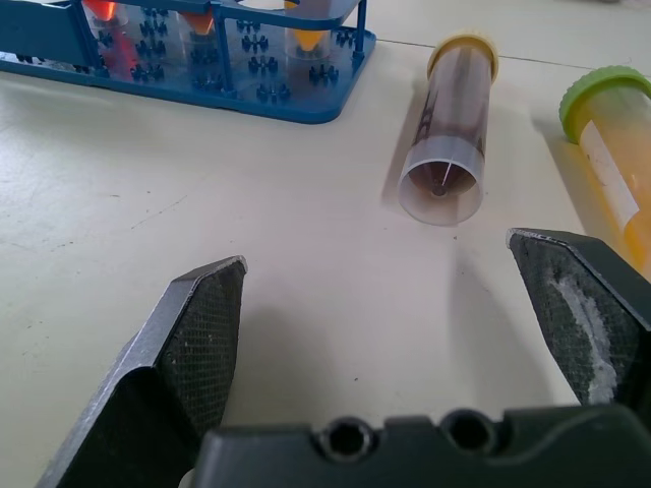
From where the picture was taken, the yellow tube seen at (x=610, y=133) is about 156 mm away.
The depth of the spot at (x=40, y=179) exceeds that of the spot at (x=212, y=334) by 69 mm.
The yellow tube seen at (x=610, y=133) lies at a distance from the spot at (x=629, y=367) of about 133 mm.
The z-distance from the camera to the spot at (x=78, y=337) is 106 mm.
